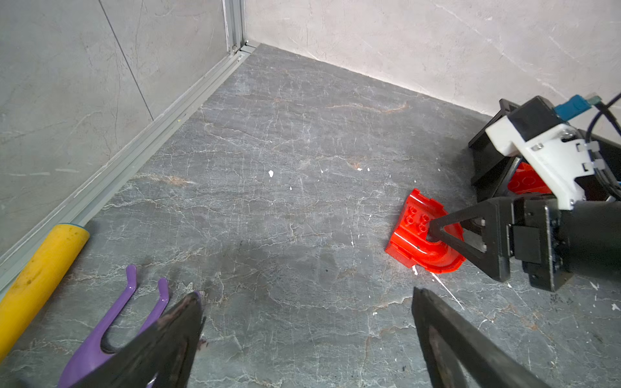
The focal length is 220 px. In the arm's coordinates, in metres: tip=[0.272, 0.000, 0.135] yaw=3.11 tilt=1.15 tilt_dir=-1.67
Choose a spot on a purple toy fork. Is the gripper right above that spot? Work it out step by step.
Purple toy fork: pixel (89, 357)
Where the gripper would land: (285, 341)
Gap right in the picture ≈ -0.145 m
Gap up in the picture ≈ -0.011 m
Picture right, in the arm's axes = (cos(yaw), sin(yaw)) = (cos(3.11), sin(3.11)) = (-1.000, 0.032)
Picture up, in the arm's axes = (-sin(yaw), cos(yaw)) = (-0.032, -1.000)
Move = gap right × picture right + gap up × picture up = -0.145 × (-1.000, 0.032) + (-0.011) × (-0.032, -1.000) = (0.145, 0.006) m
Goal = tip + move = (0.272, 0.000) + (0.145, 0.006) = (0.417, 0.006) m
Length of the move = √(0.145² + 0.006²) = 0.145 m
Lined up (within 0.02 m)? 0.145 ≥ 0.02, so no
